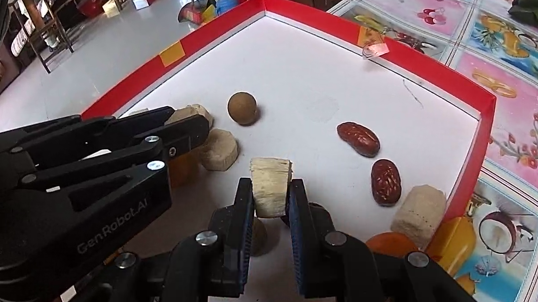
the brown round fruit @ column 243, row 108 how wide
Reply in plain English. If something is missing from the image, reply "NOT_FOUND".
Answer: It's about 21 mm across.
